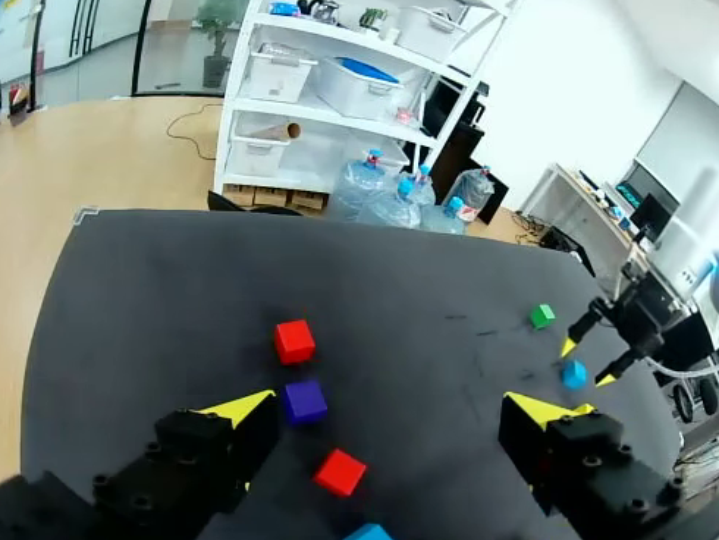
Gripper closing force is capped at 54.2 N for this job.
(1) Which is the far one, the surface at <455, 504> or the surface at <586, 214>?
Solution: surface at <586, 214>
(2) Which is closest to the camera between the red cube seen at <294, 341> and the purple cube seen at <303, 398>?
Solution: purple cube
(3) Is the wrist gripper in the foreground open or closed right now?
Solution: The foreground gripper is open.
(4) What's the 3D distance the purple cube seen at <303, 398> to the red cube seen at <294, 341>? (in inches) Number only.
Solution: 2.2
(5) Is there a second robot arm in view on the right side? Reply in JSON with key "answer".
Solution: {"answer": "yes"}
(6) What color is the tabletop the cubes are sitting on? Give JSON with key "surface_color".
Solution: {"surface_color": "dark grey"}
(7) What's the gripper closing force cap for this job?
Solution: The closing force cap is 54.2 N.
